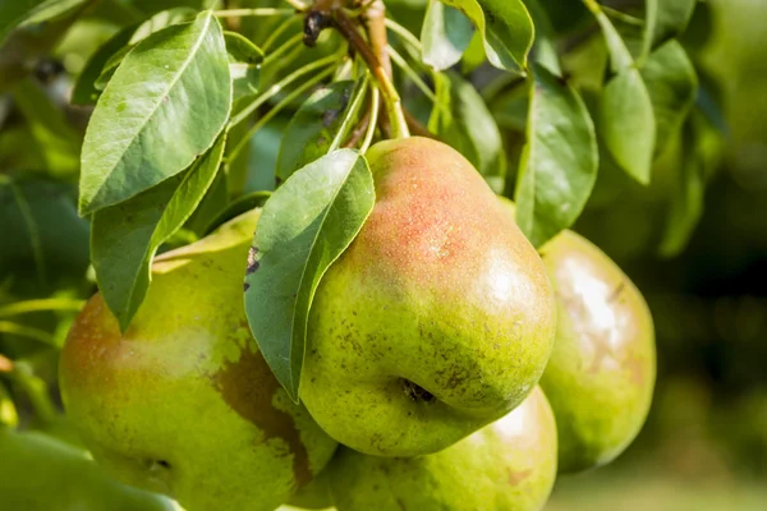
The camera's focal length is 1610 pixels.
What's the distance from my viewpoint to the green leaf at pixel (302, 254)? Answer in m.
0.430 metres

Give me the direct distance from the green leaf at pixel (302, 254) to the pear stem at pixel (376, 63). Answer in m.
0.080 metres

Checking: how far is the pear stem at pixel (376, 63) from my camera right now? Answer in m.
0.483 metres

